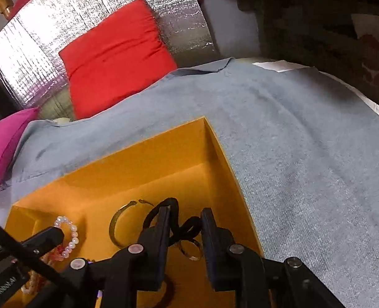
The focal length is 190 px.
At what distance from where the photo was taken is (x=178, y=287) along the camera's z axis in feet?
0.430

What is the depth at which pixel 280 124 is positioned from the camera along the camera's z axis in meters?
0.217

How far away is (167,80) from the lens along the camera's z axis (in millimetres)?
485

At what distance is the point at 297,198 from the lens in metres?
0.153

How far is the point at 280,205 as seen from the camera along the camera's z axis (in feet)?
0.511

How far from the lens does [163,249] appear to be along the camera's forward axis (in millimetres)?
81

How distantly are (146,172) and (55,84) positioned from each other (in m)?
0.828

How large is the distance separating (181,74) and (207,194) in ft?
1.257

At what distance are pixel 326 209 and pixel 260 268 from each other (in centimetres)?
12.0

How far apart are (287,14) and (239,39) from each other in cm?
25.9

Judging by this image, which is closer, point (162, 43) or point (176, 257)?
point (176, 257)

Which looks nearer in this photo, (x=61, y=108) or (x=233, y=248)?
(x=233, y=248)

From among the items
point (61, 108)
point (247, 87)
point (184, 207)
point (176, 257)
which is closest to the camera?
point (176, 257)

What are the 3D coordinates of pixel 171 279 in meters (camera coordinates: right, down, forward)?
(-0.015, 0.108, 0.138)

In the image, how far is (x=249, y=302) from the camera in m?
0.046

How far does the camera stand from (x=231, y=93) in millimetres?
308

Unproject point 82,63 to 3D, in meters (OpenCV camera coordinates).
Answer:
(-0.401, -0.350, 0.578)

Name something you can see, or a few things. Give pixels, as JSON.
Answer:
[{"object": "black hair tie", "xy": [176, 223]}, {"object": "small ring", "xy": [192, 250]}]
